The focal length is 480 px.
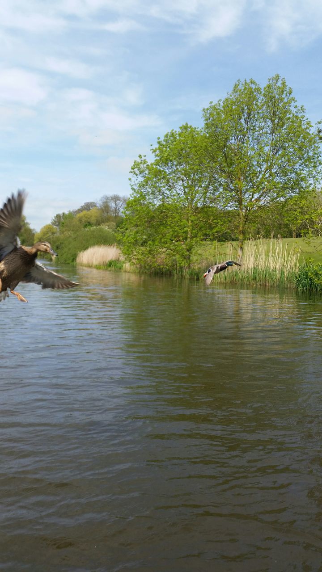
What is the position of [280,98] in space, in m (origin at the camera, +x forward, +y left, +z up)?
(34.31, -8.60, 13.48)

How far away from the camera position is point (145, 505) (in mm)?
3904

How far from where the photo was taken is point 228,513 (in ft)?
12.5

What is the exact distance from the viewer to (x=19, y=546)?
11.0ft

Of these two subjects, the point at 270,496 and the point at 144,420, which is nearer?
the point at 270,496

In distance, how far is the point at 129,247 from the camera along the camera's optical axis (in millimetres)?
39562

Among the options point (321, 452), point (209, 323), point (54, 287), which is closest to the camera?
point (321, 452)

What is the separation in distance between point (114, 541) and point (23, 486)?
1.12m

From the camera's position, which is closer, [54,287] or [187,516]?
[187,516]

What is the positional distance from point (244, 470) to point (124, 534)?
1.47 metres

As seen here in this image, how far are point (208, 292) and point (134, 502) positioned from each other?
20230mm

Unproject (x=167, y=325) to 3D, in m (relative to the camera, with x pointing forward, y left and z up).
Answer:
(13.28, -0.18, -1.11)

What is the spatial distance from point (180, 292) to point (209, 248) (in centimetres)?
1473

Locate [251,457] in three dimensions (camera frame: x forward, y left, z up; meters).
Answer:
(4.81, -0.91, -1.73)

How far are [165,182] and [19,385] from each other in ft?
107

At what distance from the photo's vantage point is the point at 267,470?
179 inches

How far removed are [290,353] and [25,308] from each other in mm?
10298

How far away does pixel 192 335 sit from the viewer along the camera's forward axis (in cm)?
1191

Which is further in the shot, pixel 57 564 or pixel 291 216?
pixel 291 216

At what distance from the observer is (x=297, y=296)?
22016 mm

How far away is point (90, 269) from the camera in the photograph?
151 ft

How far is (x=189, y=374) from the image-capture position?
8148mm

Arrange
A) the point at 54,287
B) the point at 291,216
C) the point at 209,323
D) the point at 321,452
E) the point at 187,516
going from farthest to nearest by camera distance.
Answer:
the point at 291,216
the point at 209,323
the point at 54,287
the point at 321,452
the point at 187,516
